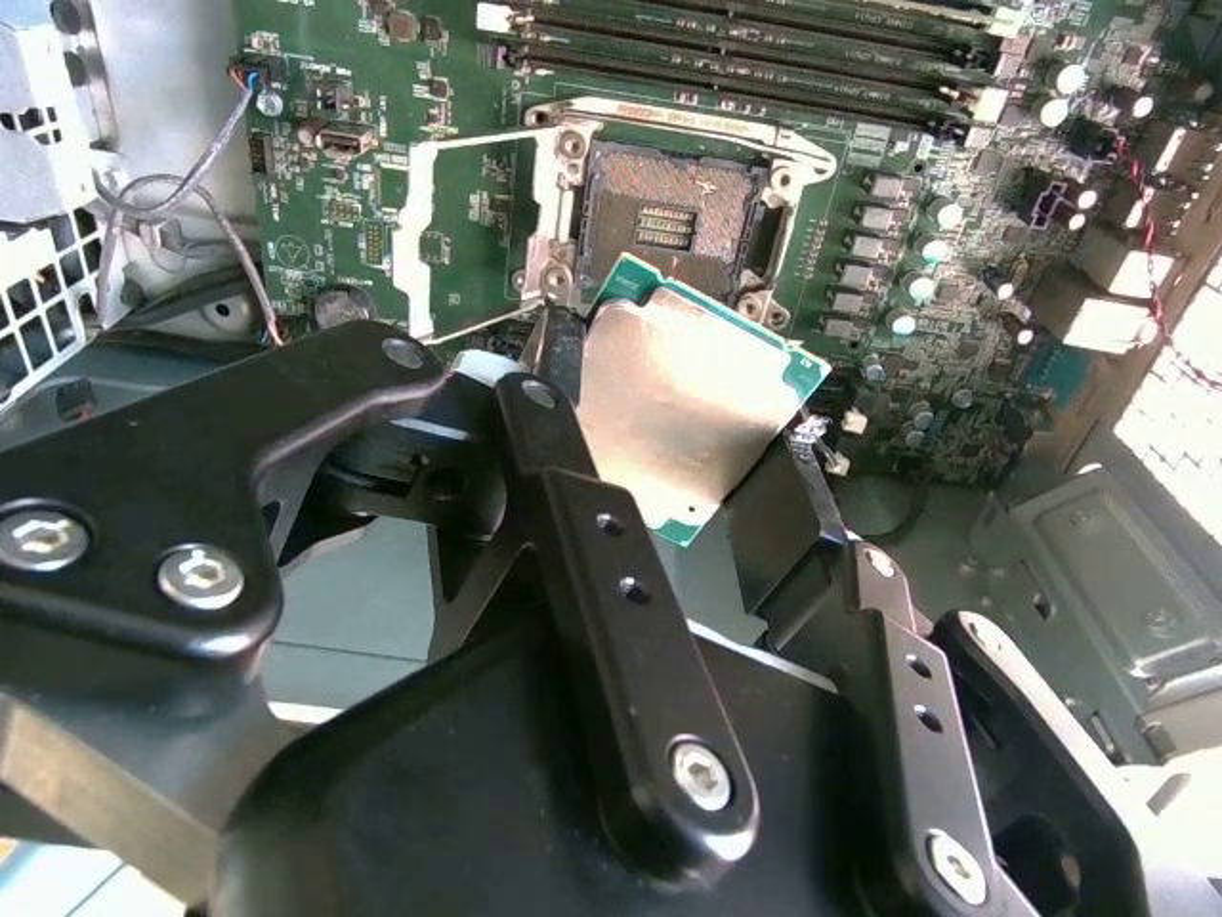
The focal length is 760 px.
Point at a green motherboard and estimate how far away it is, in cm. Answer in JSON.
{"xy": [978, 128], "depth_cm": 22.6}
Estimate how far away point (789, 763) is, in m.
0.078
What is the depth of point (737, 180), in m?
0.251
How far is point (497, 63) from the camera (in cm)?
21.8
